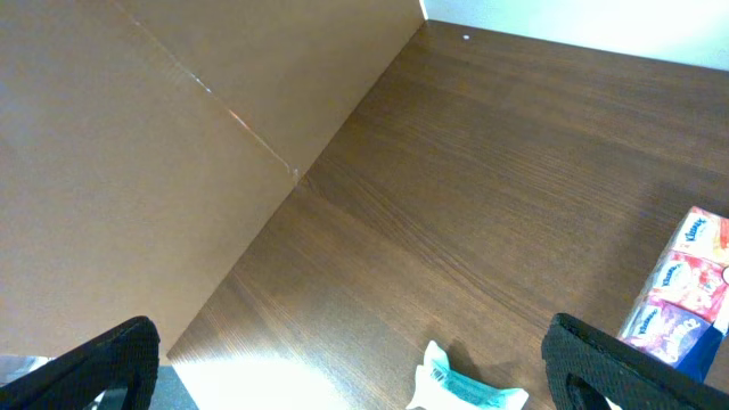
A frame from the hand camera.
side offset from the jaws to the pale green packet (inches) = right: 4
the pale green packet camera range (inches) = 16
the pale green packet vert. offset from the tool axis, wrist cam (inches) = down: 11
